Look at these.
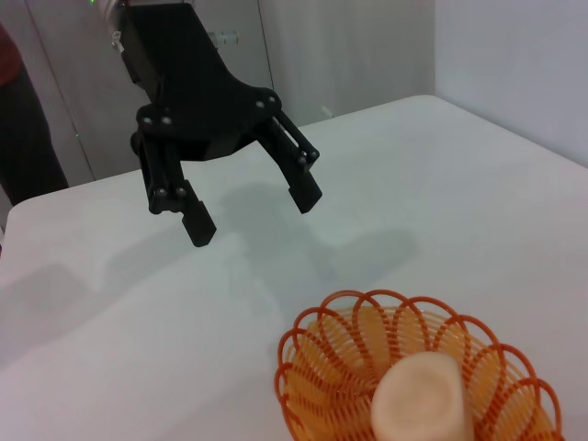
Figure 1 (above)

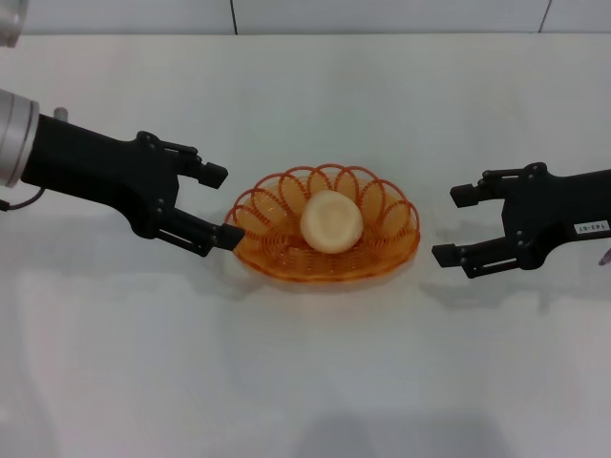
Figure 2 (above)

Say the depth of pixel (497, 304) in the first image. 452 mm
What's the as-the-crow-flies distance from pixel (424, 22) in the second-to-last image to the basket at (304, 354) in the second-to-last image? 695 mm
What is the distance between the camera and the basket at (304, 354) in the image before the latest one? 348 mm
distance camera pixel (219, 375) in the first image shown 417 mm
